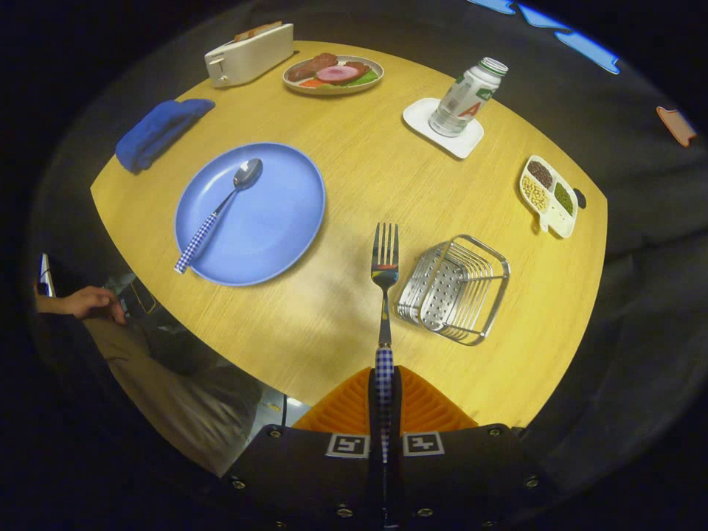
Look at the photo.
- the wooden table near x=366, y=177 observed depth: 32.0 cm
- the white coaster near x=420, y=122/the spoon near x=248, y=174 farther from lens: The white coaster
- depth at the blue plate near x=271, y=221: 29.3 cm
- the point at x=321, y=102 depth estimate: 33.9 cm
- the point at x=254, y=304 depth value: 27.8 cm
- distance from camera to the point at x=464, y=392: 27.4 cm
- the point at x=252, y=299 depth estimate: 27.9 cm
